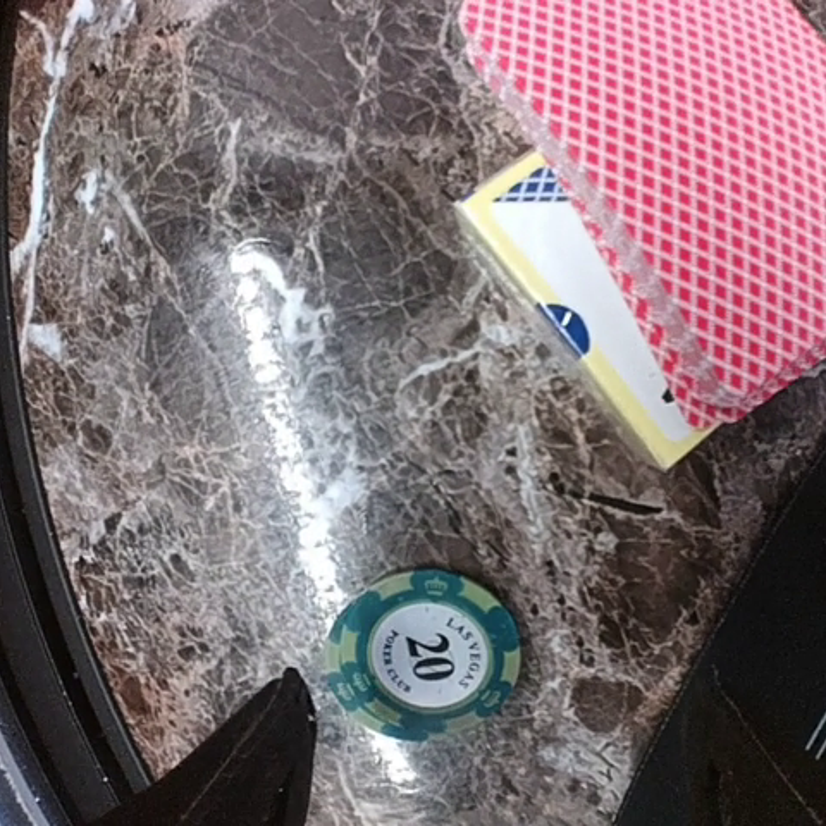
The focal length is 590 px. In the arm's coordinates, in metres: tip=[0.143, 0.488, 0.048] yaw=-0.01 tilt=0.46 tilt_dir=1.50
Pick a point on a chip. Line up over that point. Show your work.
Chip: pixel (422, 653)
Going straight down, the gripper lands at: (495, 655)
Error right in the image ≈ -0.015 m
Error up in the image ≈ 0.000 m
Image right, in the arm's axes = (cos(yaw), sin(yaw)) = (cos(-0.01), sin(-0.01)) = (1.000, -0.010)
Image up, in the arm's axes = (-sin(yaw), cos(yaw)) = (0.010, 1.000)
Move = error right * image right + error up * image up = -0.015 * (1.000, -0.010) + 0.000 * (0.010, 1.000) = (-0.015, 0.000) m
New position = tip + move = (0.143, 0.488) + (-0.015, 0.000) = (0.128, 0.488) m
Length of the move = sqrt((-0.015)^2 + 0.000^2) = 0.015 m
Lined up before moving (within 0.02 m)? 0.015 < 0.02, so yes
